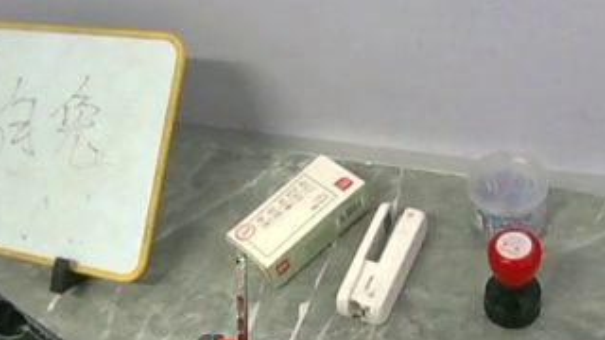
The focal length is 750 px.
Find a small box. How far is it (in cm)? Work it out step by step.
Location: (307, 214)
Endpoints: (279, 191), (325, 246)
Size in pixels = √((325 - 279)² + (246 - 191)²) = 72 px
Physical size ≈ 6.0 cm
Depth = focal length × physical size / size in pixels = 750 × 6.0 / 72 = 62.5 cm
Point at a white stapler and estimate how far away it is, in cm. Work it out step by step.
Location: (379, 271)
Endpoints: (357, 316), (408, 209)
Size in pixels = √((408 - 357)² + (316 - 209)²) = 119 px
Physical size ≈ 9.8 cm
Depth = focal length × physical size / size in pixels = 750 × 9.8 / 119 = 61.8 cm
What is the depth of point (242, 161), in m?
0.72
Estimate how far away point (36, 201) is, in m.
0.66
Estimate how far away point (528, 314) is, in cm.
53.6
